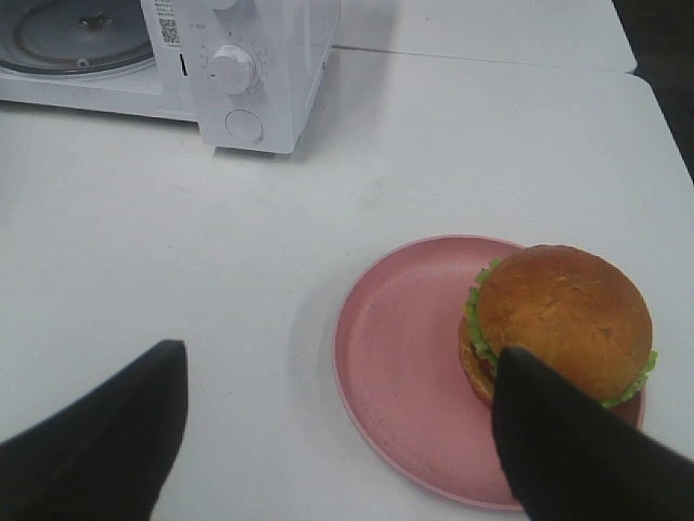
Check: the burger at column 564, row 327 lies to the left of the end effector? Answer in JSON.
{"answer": false}
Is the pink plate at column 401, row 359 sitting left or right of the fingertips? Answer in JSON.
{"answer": "right"}
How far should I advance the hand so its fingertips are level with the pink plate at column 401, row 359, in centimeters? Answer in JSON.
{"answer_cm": 23.7}
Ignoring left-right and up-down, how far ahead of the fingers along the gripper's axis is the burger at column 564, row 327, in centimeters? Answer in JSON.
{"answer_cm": 17.0}
